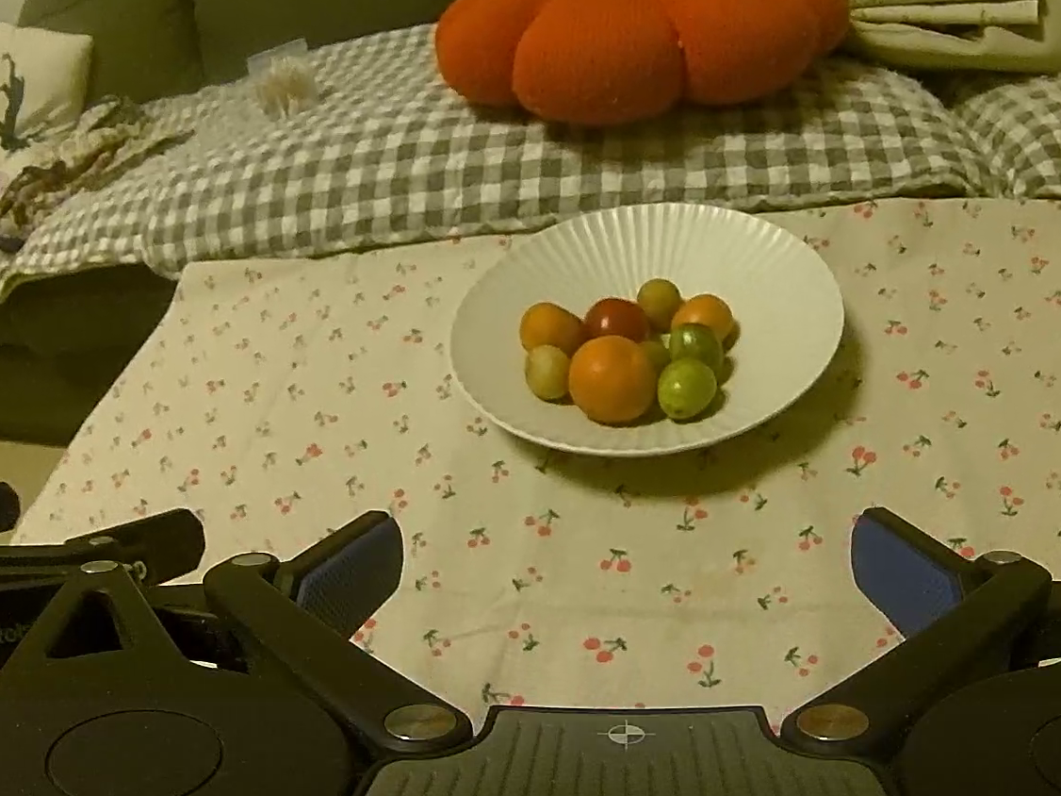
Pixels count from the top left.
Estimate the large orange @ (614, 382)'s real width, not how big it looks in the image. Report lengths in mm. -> 41mm
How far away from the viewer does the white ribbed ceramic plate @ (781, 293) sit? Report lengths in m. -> 0.389m
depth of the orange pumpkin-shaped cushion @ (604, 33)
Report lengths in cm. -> 46.6cm
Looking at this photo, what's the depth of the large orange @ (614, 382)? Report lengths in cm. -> 32.1cm
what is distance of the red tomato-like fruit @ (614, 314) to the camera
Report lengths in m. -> 0.384m
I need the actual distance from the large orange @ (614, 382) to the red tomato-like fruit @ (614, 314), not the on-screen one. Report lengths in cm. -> 7.1cm
